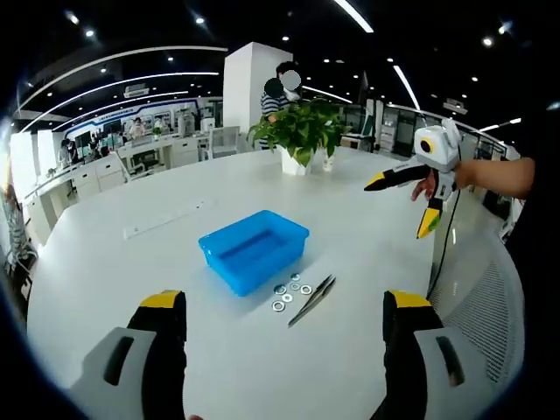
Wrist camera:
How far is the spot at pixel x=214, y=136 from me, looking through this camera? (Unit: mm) roughly 2315 mm
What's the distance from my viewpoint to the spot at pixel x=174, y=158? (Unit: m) roughly 2.227 m
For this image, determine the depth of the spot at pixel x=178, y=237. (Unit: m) roughly 0.374 m
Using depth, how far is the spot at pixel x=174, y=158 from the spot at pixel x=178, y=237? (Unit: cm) roughly 240.0 cm
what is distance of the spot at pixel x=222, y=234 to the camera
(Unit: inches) roughly 13.0 in
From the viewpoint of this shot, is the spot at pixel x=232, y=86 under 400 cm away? yes
